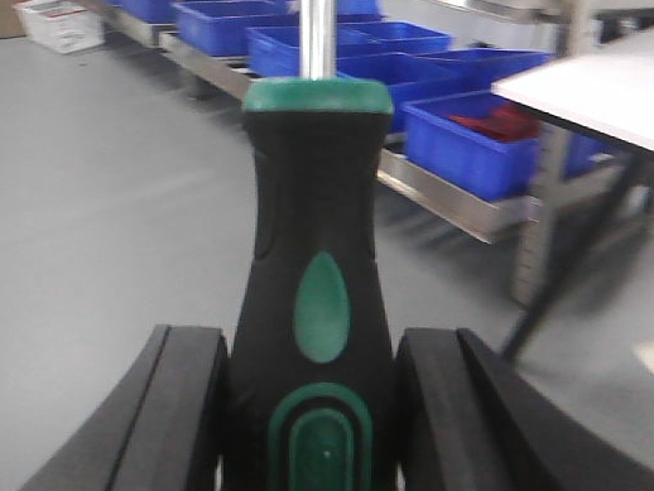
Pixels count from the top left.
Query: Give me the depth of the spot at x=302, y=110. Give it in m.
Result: 0.095
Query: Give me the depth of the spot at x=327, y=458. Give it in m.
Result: 0.098
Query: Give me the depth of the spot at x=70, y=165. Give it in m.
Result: 2.489
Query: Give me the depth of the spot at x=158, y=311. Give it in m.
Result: 1.771
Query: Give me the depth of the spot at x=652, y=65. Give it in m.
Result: 1.272
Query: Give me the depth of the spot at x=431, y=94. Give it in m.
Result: 1.935
